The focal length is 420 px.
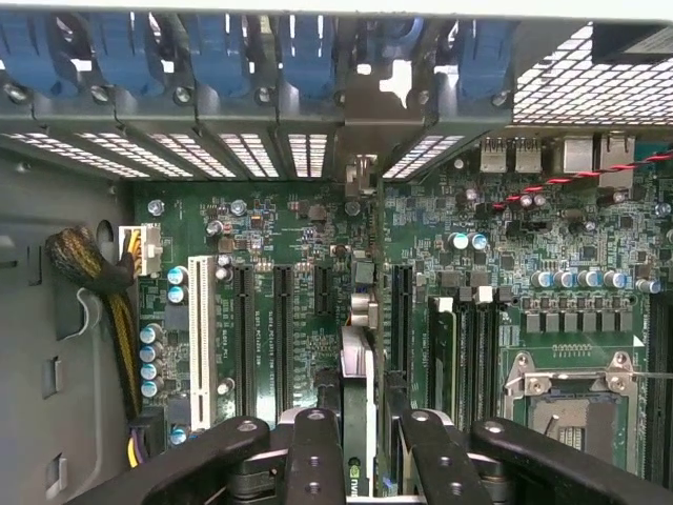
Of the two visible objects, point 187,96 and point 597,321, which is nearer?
point 187,96

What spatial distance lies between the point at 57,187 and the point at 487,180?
0.195 meters

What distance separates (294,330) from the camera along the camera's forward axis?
0.705 feet

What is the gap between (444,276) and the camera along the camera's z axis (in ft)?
0.705

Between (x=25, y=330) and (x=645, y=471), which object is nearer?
(x=25, y=330)

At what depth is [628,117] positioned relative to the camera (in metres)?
0.171

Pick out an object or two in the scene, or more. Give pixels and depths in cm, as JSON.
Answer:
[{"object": "blue latches", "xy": [306, 48], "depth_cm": 8.9}, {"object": "gpu", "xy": [358, 369], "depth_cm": 13.6}, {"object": "green motherboard", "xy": [273, 227], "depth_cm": 21.3}]

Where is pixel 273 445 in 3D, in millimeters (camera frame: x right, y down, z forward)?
(-15, 45, 98)

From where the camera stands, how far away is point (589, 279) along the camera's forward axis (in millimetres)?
214

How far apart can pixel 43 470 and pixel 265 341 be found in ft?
0.333

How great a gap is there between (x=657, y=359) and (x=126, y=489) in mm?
260

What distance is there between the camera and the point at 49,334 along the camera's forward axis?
15.3cm

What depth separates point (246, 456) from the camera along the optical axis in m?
0.093

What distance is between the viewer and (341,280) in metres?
0.216

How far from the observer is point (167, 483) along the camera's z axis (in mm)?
78

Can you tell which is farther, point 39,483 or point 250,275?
point 250,275

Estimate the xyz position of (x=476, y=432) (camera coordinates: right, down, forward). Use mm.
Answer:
(34, 42, 98)
